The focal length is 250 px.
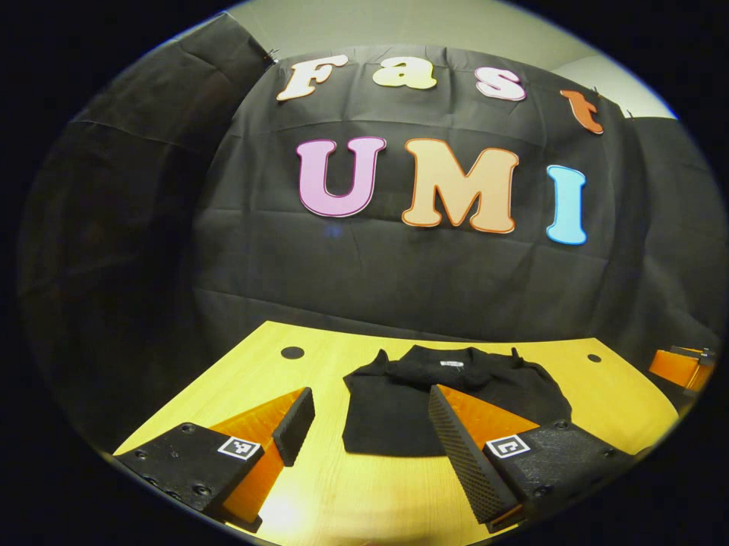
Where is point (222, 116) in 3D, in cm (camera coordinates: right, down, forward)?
(-55.5, -68.6, 60.8)

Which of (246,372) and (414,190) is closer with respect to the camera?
(246,372)

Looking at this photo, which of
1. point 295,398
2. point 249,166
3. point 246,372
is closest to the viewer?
point 295,398

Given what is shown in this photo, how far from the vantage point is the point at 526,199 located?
56.6 cm

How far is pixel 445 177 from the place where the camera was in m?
0.61

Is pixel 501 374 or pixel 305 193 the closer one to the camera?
pixel 501 374

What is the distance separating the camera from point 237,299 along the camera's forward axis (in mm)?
816

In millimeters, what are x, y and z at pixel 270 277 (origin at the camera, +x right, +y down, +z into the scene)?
(-326, 19, 794)

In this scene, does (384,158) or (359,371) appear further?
(384,158)

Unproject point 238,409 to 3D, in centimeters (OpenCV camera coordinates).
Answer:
(-20.0, 24.0, 28.1)

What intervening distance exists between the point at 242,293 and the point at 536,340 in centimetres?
105.4

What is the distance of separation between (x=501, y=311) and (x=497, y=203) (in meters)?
0.37

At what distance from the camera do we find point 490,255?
630mm

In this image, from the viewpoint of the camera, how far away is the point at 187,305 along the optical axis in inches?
29.55

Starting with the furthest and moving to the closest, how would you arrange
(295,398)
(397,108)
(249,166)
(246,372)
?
(249,166) > (397,108) > (246,372) > (295,398)

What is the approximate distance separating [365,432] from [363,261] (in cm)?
54.5

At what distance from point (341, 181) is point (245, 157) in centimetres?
43.3

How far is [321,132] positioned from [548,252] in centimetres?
84.3

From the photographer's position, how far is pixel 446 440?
8.8 centimetres

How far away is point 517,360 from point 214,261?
1.01 metres

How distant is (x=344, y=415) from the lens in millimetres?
305

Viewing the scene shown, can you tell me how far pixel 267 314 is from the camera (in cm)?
82.5

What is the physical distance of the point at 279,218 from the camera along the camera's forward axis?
75.0cm
